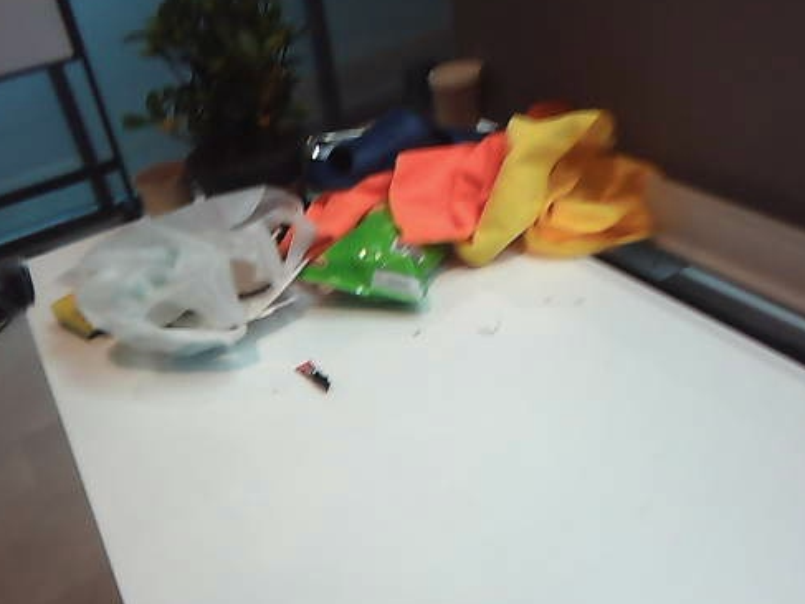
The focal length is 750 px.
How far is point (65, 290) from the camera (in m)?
0.963
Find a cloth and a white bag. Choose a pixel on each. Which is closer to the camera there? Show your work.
Cloth: pixel (564, 184), depth ≈ 83.5 cm
White bag: pixel (159, 283), depth ≈ 75.0 cm
Comparison: 75.0 < 83.5
Closer: white bag
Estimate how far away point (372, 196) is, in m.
0.844
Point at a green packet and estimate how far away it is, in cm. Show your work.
Pixel: (369, 265)
Edges: (338, 241), (427, 286)
Apparent size = √((427 − 338)² + (286 − 241)²) = 100 px
True size ≈ 10.7 cm
Depth = focal length × true size / apparent size = 750 × 10.7 / 100 = 80.2 cm
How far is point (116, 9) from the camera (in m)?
2.806
